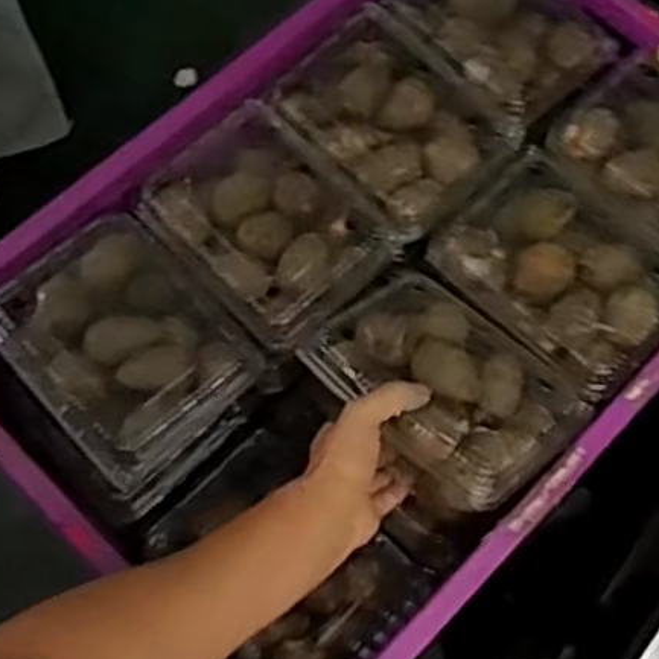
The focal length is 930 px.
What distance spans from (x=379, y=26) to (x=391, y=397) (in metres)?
0.33

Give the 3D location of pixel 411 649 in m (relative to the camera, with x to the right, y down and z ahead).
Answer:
(0.050, 0.194, 0.561)

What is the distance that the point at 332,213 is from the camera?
0.69 metres

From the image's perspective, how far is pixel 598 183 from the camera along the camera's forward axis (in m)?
0.69

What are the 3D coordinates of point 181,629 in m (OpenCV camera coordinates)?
(-0.071, 0.144, 0.446)

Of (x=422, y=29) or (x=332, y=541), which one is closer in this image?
(x=332, y=541)

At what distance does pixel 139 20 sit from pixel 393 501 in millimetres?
1531

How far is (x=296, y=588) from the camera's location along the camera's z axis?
0.51 meters

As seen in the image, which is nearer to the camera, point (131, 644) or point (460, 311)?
point (131, 644)

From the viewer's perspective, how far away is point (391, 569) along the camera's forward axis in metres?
0.67

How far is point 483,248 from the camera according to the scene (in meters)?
0.66

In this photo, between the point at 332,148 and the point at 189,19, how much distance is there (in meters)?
1.38

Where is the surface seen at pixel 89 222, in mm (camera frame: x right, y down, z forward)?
(-173, -77, 676)

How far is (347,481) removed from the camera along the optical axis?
1.786 ft

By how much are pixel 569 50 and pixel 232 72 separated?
0.880 ft

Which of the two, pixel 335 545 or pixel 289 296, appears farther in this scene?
pixel 289 296

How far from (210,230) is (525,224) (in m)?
0.23

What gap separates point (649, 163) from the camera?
68.8 centimetres

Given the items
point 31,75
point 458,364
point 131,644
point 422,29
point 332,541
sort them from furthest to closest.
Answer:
point 31,75, point 422,29, point 458,364, point 332,541, point 131,644

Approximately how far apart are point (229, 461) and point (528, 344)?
0.24m

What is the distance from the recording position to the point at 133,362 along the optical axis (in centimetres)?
64.0

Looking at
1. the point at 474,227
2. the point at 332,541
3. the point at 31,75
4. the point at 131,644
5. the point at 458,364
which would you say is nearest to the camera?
the point at 131,644

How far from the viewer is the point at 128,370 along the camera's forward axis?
2.102ft
